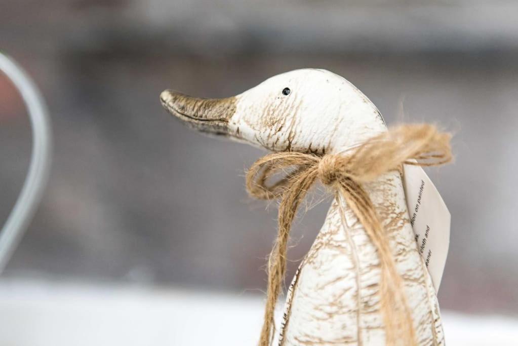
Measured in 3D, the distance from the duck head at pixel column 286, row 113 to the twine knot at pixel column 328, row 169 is 1 inch.
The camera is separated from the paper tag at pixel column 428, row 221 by 9 inches.
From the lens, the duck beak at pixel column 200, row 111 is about 10 inches away.
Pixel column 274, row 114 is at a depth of 9 inches.
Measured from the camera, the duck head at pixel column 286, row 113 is 9 inches away.
